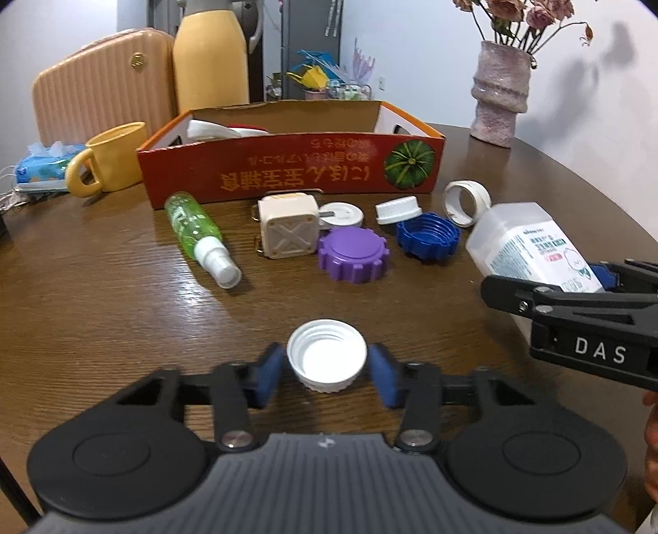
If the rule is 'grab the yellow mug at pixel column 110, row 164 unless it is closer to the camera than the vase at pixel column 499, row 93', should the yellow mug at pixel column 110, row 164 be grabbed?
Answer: no
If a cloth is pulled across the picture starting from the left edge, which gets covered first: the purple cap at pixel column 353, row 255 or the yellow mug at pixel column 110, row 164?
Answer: the yellow mug
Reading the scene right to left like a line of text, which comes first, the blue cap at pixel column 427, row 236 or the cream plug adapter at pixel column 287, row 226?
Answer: the blue cap
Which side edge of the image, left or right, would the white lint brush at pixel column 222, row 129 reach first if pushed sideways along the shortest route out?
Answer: left
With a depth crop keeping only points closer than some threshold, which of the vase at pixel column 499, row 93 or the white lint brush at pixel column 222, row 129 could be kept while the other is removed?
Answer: the white lint brush
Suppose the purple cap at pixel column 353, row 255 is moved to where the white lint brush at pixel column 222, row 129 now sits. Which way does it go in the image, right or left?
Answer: left
